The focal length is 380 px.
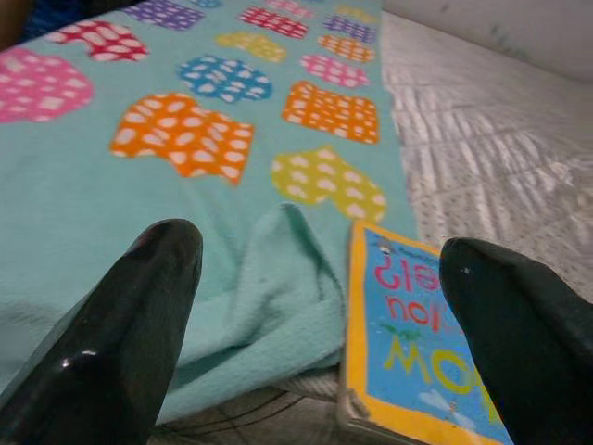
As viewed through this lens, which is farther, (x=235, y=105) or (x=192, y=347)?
(x=235, y=105)

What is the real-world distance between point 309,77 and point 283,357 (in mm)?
506

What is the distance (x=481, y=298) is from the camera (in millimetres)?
82

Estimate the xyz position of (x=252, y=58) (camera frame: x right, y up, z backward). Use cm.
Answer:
(-8.2, 26.4, -60.4)

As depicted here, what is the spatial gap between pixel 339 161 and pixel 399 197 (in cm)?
8.2

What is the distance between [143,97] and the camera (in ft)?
1.397

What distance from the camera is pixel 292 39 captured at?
73.2cm

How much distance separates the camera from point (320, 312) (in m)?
0.242

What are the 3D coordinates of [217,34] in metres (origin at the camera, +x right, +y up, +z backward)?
(-0.147, 0.322, -0.640)

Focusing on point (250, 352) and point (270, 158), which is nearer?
point (250, 352)

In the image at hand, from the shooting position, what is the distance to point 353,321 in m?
0.262

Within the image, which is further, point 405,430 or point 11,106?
point 11,106

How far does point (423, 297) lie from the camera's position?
1.014ft

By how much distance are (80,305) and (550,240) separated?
51.7 cm

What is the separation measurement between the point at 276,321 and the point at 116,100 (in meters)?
0.320

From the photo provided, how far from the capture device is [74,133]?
34.5 centimetres

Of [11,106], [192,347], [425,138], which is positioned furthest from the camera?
[425,138]

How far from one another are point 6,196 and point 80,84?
0.189m

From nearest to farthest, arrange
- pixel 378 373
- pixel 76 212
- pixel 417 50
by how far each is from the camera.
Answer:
pixel 378 373
pixel 76 212
pixel 417 50

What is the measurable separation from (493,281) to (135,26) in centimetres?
65.1

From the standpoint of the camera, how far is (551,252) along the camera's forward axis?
0.436 m

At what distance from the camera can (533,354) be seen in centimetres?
6.6

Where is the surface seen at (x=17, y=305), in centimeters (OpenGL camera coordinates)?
(-16.8, -4.8, -21.9)
